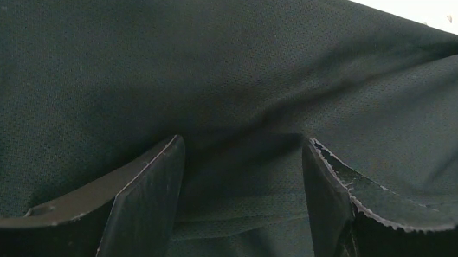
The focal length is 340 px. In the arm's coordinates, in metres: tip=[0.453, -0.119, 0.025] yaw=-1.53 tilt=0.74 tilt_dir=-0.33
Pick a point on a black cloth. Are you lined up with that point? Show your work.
Black cloth: at (121, 42)
Where the gripper would land if lowered vertically: (237, 138)
Offset right in the picture ≈ -0.047 m
Offset up in the picture ≈ 0.044 m
Picture right, in the arm's axes = (cos(yaw), sin(yaw)) = (cos(-1.53), sin(-1.53)) = (0.041, -0.999)
Picture up, in the arm's axes = (-sin(yaw), cos(yaw)) = (0.999, 0.041)
Move = offset right × picture right + offset up × picture up = -0.047 × (0.041, -0.999) + 0.044 × (0.999, 0.041) = (0.042, 0.049) m
New position = tip + move = (0.453, -0.119) + (0.042, 0.049) = (0.495, -0.070) m
Distance to move = √(0.042² + 0.049²) = 0.065 m
Lined up (within 0.02 m)? 0.065 ≥ 0.02, so no
